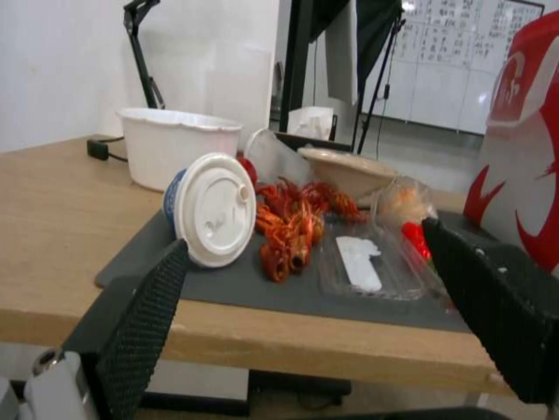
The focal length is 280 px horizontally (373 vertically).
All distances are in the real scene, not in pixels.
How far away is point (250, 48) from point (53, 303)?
0.629 metres

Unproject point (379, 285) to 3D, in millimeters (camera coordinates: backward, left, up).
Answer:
(-299, -104, -56)

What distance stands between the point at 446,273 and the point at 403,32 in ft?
9.187

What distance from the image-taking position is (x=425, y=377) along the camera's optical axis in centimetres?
22.4

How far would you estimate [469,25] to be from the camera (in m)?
2.461

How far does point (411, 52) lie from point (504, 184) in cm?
234.5

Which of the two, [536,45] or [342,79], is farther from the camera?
[342,79]

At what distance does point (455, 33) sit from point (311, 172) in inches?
105.64

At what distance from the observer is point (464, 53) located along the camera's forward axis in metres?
2.508

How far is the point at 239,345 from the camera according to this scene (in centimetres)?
21.2

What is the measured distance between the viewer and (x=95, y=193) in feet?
1.367

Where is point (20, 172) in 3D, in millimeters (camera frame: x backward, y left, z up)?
(-441, 414, 51)

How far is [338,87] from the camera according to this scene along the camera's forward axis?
1475 millimetres

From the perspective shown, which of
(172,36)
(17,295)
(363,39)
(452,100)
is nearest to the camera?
(17,295)

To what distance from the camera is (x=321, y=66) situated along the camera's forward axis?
8.702 ft

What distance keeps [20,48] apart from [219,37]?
519mm

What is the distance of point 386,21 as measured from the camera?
1.329 m

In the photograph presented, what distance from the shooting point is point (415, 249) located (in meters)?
0.322

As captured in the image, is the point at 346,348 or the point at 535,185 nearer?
the point at 346,348

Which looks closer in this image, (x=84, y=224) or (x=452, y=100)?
(x=84, y=224)

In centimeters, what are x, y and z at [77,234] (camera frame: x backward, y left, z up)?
(-30.4, 22.1, -1.6)

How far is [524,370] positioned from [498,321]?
0.033 feet

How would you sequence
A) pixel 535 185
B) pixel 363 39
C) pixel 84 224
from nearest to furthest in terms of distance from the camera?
1. pixel 84 224
2. pixel 535 185
3. pixel 363 39
